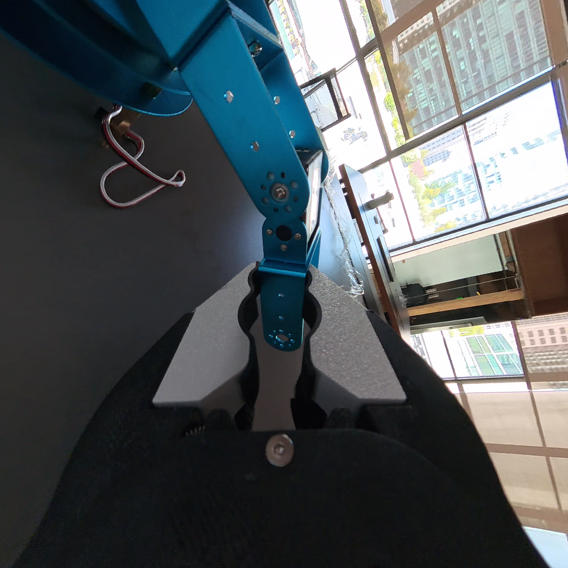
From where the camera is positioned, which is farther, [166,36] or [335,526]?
[166,36]

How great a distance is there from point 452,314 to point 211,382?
367.4 cm

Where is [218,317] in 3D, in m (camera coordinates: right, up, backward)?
(-0.025, -0.013, -0.092)

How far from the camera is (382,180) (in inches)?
126.61

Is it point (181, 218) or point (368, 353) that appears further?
point (181, 218)

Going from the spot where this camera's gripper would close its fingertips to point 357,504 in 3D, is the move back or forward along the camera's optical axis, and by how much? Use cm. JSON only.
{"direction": "back", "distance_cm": 11.0}

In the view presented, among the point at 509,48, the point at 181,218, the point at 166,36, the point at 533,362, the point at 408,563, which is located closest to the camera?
the point at 408,563

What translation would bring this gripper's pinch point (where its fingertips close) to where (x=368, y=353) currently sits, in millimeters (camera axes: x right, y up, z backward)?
(29, -35, 77)

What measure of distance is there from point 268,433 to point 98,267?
0.381 feet

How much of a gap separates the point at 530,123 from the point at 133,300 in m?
3.880

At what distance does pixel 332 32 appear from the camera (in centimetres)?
295.3

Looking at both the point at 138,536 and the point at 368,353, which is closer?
the point at 138,536

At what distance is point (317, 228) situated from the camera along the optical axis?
13.7 cm

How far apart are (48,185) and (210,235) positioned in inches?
3.68

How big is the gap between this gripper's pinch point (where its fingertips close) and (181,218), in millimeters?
79

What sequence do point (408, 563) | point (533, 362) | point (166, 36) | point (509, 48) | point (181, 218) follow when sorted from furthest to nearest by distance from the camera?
point (533, 362)
point (509, 48)
point (181, 218)
point (166, 36)
point (408, 563)

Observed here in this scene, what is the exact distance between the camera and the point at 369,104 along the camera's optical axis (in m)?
3.016

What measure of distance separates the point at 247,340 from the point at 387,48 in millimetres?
4028

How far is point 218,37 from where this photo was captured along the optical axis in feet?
0.238

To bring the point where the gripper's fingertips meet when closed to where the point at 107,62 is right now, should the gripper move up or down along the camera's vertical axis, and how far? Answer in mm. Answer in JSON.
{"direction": "up", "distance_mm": 72}

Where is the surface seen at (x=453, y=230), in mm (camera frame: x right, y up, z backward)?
(2176, 691, -3050)

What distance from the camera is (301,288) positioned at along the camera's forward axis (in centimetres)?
11.9

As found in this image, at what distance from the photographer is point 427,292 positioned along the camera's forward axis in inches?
127.17

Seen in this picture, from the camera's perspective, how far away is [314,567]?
37mm

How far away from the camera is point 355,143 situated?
10.557 ft

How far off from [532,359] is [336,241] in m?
4.003

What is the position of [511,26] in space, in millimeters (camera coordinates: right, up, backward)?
(2202, 2494, -2308)
